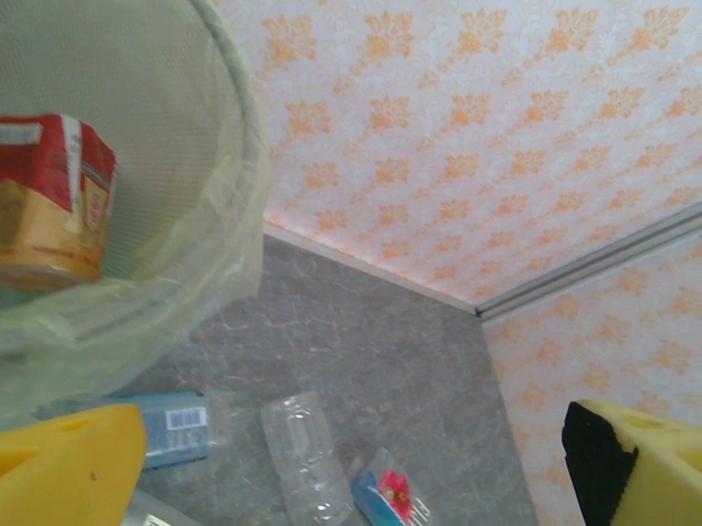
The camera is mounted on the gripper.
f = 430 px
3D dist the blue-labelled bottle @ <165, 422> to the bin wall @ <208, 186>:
0.244 m
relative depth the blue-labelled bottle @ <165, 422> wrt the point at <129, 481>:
0.242 m
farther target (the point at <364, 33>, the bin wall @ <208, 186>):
the point at <364, 33>
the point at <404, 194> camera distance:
0.620 m
